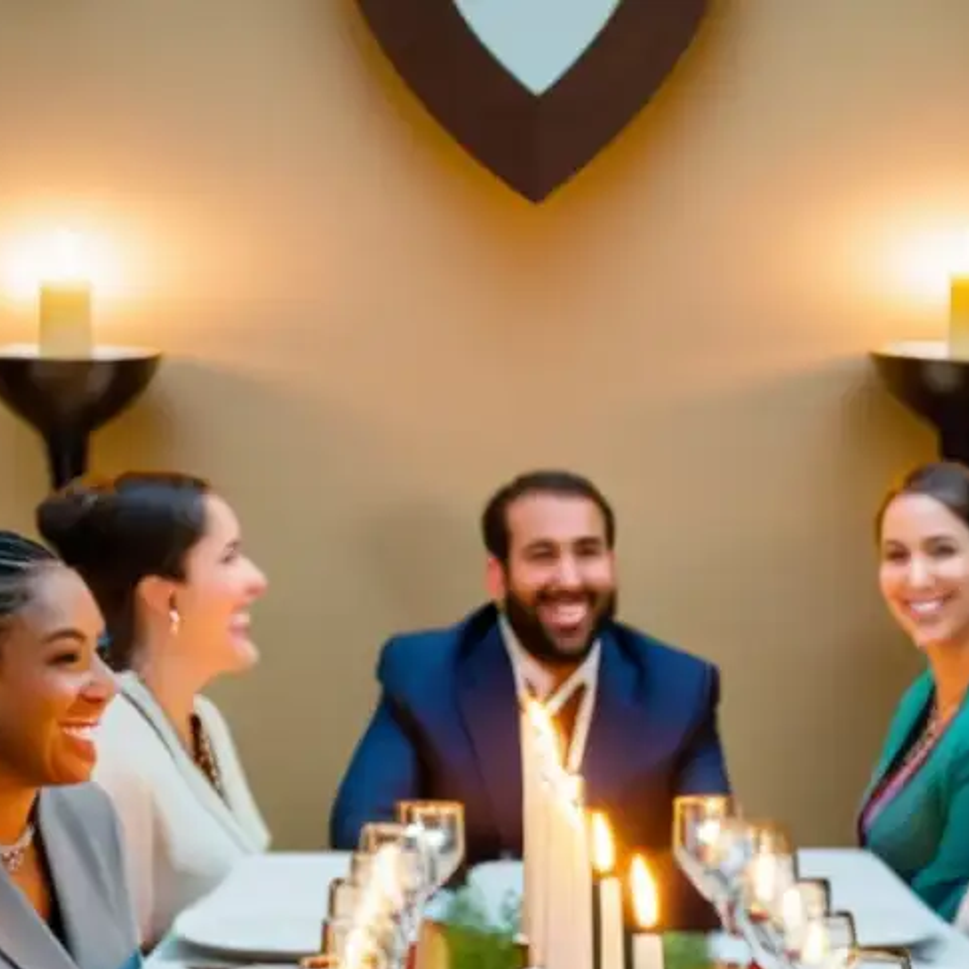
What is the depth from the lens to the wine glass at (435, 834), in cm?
374.4
